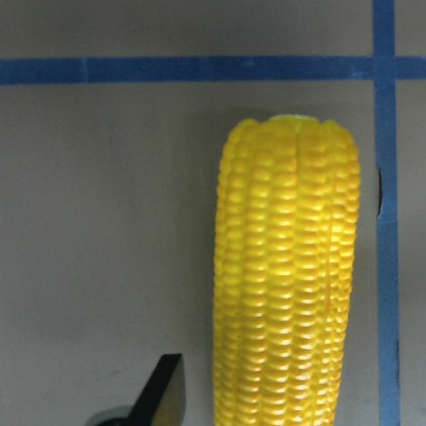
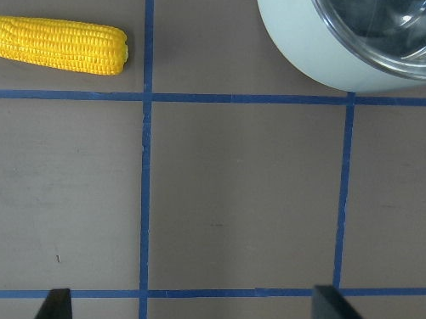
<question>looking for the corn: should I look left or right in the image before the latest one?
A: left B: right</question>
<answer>B: right</answer>
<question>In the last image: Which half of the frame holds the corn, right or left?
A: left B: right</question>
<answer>A: left</answer>
